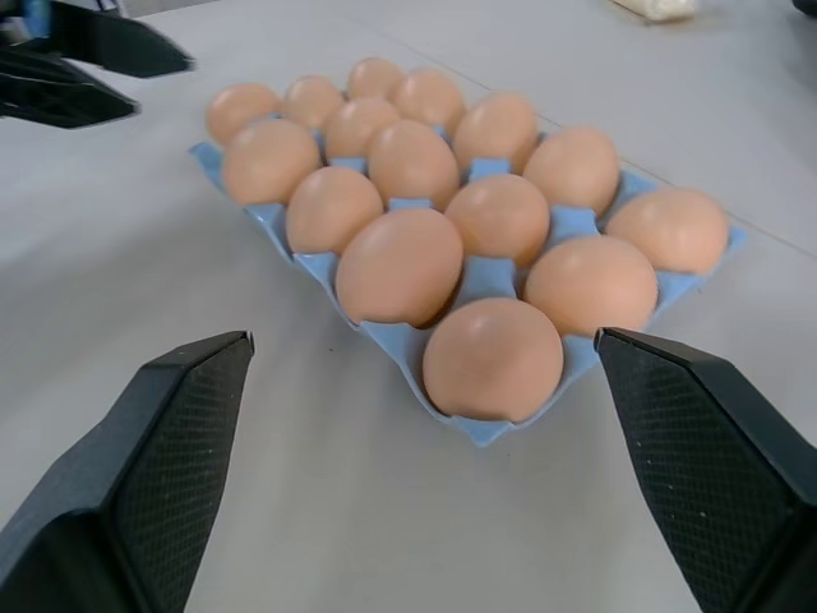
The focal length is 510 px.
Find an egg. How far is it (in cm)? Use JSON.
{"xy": [401, 264], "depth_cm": 17.5}
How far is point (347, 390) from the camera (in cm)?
19.6
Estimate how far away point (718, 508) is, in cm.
6.6
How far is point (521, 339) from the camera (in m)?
0.148
